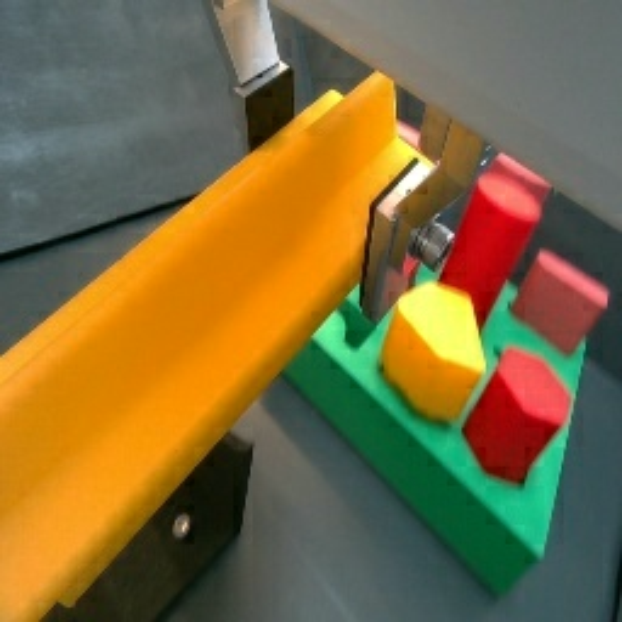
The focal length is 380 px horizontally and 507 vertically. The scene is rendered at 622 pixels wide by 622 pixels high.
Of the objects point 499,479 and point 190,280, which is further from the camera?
point 499,479

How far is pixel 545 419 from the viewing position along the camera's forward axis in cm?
22.9

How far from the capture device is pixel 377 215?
0.106 metres

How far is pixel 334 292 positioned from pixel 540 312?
329 mm

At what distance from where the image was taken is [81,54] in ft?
1.331

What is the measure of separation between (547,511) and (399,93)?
0.454 meters

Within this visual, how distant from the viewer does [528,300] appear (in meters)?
0.367

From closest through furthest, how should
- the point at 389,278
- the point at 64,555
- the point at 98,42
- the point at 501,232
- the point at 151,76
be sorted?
the point at 64,555, the point at 389,278, the point at 501,232, the point at 98,42, the point at 151,76

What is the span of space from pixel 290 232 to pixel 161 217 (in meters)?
0.365

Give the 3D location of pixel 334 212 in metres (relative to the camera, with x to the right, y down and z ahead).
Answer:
(0.010, -0.024, 0.125)

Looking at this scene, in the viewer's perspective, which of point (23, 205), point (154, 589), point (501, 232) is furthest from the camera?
point (23, 205)

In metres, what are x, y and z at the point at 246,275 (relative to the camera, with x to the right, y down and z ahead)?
(-0.017, -0.008, 0.111)

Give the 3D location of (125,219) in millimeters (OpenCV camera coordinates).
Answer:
(-200, -76, 422)

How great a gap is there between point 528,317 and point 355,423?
0.205 metres

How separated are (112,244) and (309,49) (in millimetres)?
414

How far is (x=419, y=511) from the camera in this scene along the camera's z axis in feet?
0.934

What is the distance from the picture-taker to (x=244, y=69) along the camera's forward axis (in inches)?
4.95

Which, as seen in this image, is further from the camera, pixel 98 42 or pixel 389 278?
pixel 98 42

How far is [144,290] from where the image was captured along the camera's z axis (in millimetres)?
95

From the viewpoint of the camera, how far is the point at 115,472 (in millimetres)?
91

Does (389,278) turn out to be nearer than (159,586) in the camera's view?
Yes

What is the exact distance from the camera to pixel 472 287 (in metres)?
0.306

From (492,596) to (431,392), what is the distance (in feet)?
0.386
